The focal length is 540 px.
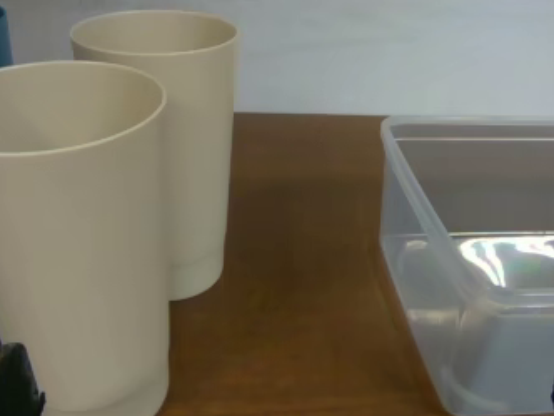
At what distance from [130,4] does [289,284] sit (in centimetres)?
35.9

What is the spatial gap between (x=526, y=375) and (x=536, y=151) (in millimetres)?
192

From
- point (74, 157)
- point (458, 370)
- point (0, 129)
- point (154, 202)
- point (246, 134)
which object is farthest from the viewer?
point (246, 134)

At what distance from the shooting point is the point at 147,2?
55.9 centimetres

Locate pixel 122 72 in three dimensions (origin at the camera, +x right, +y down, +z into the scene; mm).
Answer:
(-68, -60, 239)

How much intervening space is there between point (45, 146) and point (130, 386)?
118 millimetres

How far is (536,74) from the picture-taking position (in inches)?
24.25

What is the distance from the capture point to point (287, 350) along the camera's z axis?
12.87 inches

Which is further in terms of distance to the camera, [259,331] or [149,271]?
[259,331]

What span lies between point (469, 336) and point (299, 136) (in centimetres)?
35.8

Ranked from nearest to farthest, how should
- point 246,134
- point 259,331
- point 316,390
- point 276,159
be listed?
point 316,390 < point 259,331 < point 276,159 < point 246,134

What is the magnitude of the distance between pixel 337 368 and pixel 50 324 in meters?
0.164

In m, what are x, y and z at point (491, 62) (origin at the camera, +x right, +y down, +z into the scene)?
(0.248, -0.168, 0.607)

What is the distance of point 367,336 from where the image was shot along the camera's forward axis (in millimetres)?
337

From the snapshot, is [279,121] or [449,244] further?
[279,121]

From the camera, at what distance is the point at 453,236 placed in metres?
0.424

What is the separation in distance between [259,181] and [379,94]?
8.52 inches

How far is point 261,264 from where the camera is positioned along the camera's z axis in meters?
0.393

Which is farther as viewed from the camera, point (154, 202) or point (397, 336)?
point (397, 336)

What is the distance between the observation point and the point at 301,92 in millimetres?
619

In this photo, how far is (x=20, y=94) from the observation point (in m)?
0.241

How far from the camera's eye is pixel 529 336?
0.794 feet

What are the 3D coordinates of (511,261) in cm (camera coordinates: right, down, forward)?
(17.9, 4.1, 40.7)
